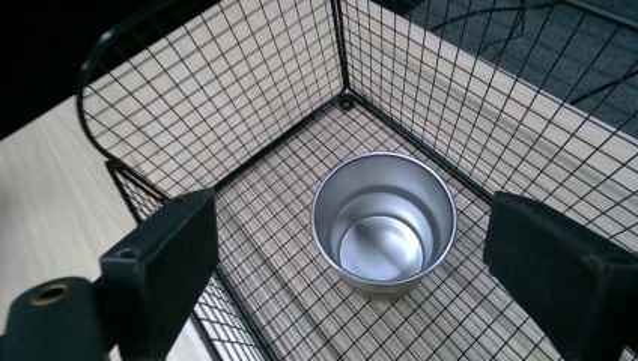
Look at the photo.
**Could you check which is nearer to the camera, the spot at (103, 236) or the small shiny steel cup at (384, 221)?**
the small shiny steel cup at (384, 221)

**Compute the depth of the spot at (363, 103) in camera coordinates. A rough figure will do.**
13 inches

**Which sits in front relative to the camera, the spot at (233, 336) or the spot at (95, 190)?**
the spot at (233, 336)

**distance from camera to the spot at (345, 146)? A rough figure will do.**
12 inches

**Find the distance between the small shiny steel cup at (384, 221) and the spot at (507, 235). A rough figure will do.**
7 inches

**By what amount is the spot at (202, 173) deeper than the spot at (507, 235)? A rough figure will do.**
10 inches

